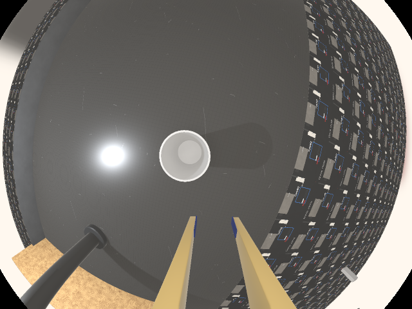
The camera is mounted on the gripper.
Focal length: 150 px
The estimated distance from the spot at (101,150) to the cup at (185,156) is 22.7 centimeters.
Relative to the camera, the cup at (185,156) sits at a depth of 31.1 centimeters.
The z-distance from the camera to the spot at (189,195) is 32.3 centimeters.
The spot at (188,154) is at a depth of 31.1 centimeters.
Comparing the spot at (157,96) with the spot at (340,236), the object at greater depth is the spot at (340,236).
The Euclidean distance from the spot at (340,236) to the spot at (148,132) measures 218.5 centimeters.
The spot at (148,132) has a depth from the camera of 30.9 centimeters.
